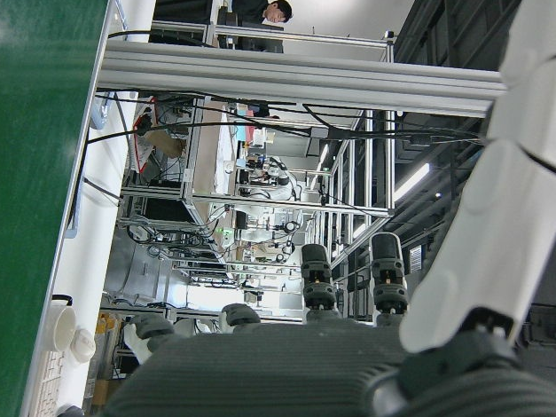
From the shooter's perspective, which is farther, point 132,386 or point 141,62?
point 141,62

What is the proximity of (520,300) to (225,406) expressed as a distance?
6.9 cm

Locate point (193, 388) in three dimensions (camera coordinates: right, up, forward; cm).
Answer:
(-1.9, -4.1, 9.4)

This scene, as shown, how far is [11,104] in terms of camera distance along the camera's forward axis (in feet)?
0.922

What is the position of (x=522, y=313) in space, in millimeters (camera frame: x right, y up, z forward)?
(54, -23, 89)

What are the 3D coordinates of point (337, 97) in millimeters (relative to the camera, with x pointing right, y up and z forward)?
(83, 156, 576)

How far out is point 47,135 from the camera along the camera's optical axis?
12.93 inches

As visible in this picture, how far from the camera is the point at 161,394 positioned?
92 mm

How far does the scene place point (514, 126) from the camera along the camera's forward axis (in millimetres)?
93

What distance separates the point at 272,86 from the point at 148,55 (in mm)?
175

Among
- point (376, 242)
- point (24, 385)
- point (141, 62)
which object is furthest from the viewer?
point (141, 62)

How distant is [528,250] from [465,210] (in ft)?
0.050

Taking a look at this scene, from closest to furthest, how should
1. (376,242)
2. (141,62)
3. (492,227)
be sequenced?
(492,227) < (376,242) < (141,62)

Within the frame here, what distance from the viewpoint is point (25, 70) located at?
0.292 m

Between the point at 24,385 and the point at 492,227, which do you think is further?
the point at 24,385

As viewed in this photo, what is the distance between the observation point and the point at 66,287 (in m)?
0.942

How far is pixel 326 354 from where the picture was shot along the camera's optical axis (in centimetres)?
10.7

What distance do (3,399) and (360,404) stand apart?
307mm

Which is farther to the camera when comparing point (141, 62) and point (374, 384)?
point (141, 62)

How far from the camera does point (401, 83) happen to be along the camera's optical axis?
56.9 cm

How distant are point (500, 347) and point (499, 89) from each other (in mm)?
593

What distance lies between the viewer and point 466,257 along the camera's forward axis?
0.092 metres

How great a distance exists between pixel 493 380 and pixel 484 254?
2.6 centimetres
